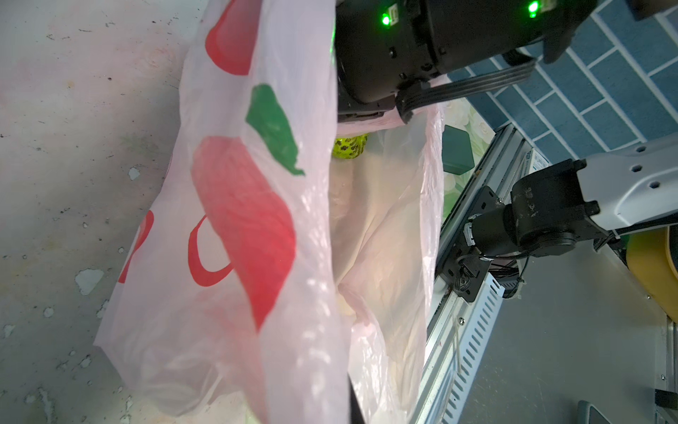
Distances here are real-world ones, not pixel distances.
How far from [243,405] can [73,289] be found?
0.572 ft

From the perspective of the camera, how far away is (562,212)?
24.1 cm

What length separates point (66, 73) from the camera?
0.24 metres

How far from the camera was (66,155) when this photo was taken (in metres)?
0.22

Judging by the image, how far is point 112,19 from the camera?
27.1 centimetres

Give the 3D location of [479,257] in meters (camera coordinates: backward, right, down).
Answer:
(-0.358, 0.225, 0.038)

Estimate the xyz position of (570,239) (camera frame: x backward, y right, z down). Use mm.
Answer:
(-249, 251, 8)

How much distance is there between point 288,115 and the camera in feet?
0.21

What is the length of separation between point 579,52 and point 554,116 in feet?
0.34

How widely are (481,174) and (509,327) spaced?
0.815 ft

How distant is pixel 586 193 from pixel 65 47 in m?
0.54

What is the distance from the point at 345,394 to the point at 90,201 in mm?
283

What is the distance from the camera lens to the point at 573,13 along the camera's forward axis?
8.6cm

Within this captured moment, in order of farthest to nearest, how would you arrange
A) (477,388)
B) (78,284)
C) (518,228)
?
1. (477,388)
2. (518,228)
3. (78,284)

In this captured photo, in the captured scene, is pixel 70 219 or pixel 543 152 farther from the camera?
pixel 543 152

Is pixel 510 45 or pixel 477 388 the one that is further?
pixel 477 388

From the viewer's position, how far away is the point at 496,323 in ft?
1.18

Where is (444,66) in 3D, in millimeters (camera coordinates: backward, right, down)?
(-110, 53, -71)

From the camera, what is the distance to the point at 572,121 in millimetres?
476

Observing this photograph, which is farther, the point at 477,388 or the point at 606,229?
the point at 477,388

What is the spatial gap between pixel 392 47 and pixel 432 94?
30 millimetres

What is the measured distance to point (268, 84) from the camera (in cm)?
6.2

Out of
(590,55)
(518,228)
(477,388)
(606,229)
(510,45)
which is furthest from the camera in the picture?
(590,55)
